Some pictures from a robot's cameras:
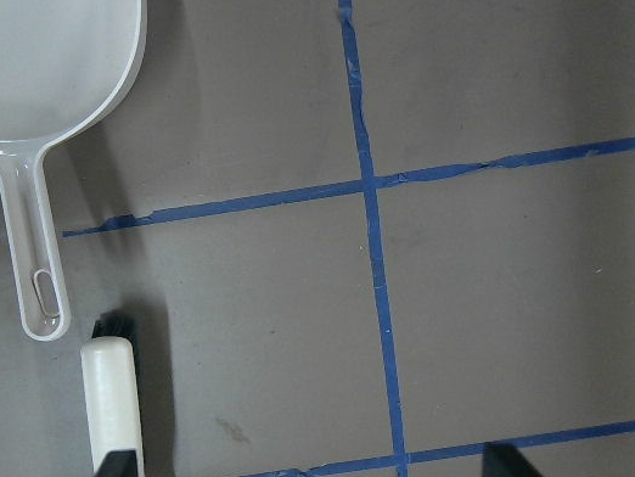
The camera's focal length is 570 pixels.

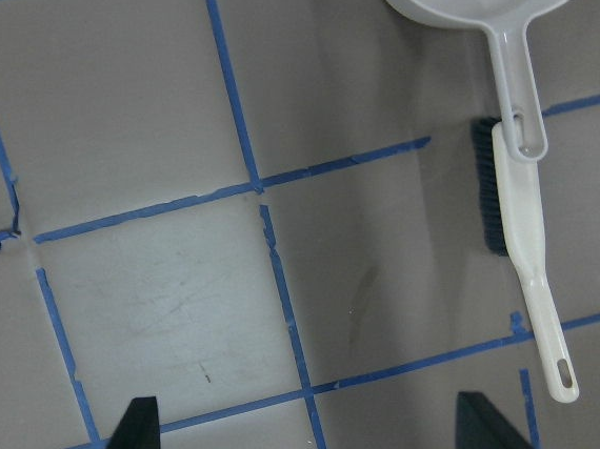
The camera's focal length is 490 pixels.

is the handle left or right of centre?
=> right
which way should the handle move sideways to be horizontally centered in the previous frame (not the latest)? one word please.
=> right
